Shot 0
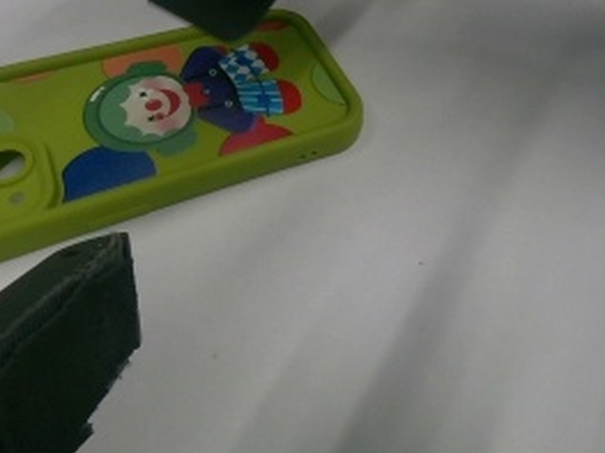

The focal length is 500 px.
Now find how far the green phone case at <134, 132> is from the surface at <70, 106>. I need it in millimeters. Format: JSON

{"value_mm": 27}

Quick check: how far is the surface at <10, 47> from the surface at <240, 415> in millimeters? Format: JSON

{"value_mm": 179}

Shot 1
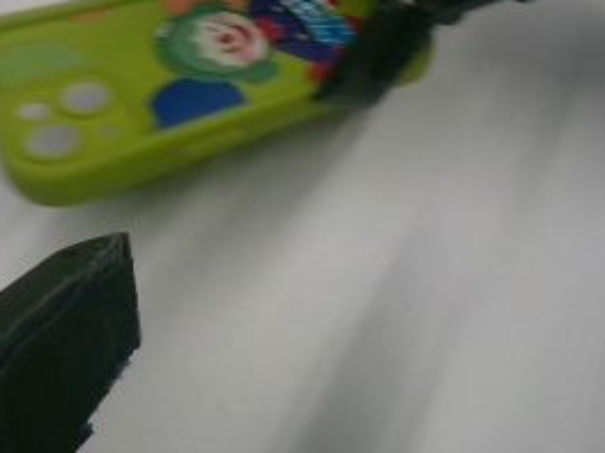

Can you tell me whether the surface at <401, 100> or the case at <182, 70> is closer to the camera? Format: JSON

{"value": "case at <182, 70>"}

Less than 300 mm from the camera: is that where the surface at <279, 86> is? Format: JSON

{"value": true}

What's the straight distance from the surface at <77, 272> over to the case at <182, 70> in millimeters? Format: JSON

{"value_mm": 104}

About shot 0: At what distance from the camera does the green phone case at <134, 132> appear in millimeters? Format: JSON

{"value_mm": 176}

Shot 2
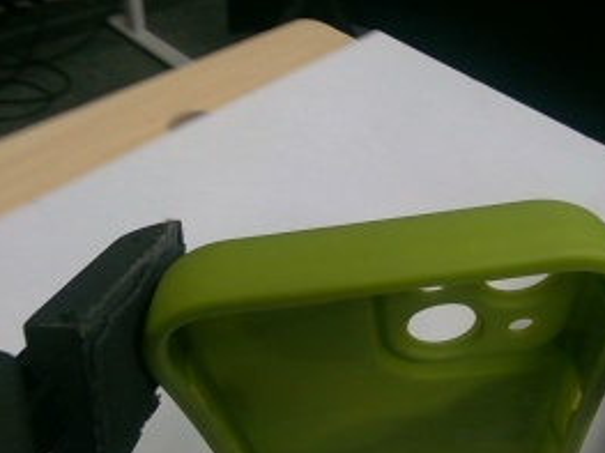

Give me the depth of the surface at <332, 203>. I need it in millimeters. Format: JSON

{"value_mm": 361}

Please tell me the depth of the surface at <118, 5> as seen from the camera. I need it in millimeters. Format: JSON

{"value_mm": 1922}

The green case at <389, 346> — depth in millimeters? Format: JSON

{"value_mm": 88}

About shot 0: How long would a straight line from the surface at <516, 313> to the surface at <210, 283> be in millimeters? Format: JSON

{"value_mm": 98}

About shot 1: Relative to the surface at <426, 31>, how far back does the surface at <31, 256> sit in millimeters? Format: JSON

{"value_mm": 34}

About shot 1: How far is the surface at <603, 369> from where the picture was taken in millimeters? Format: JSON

{"value_mm": 173}

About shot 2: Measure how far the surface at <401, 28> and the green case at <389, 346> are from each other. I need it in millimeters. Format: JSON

{"value_mm": 1455}

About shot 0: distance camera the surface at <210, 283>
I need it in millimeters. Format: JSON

{"value_mm": 158}

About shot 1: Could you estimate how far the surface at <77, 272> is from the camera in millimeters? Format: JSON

{"value_mm": 74}

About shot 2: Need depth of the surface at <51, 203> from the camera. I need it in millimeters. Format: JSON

{"value_mm": 338}

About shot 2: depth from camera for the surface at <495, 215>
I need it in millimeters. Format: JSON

{"value_mm": 74}

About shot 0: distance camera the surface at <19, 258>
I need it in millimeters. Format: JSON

{"value_mm": 160}

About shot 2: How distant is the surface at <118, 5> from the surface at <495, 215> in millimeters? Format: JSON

{"value_mm": 2157}

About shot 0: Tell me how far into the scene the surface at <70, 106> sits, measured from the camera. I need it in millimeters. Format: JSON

{"value_mm": 181}

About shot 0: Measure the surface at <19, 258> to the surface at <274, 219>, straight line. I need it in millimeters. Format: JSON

{"value_mm": 80}

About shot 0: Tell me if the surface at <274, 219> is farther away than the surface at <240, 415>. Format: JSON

{"value": true}

